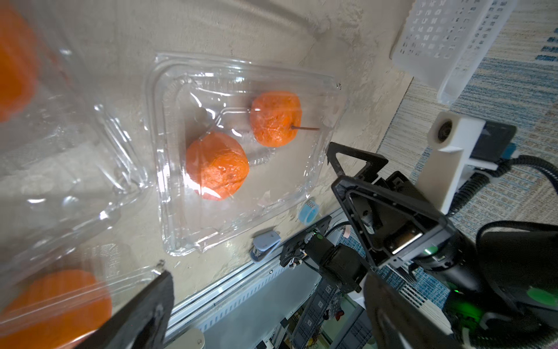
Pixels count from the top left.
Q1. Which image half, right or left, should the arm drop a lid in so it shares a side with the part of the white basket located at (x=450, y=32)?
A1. Right

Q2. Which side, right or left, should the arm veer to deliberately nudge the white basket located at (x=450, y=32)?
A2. Right

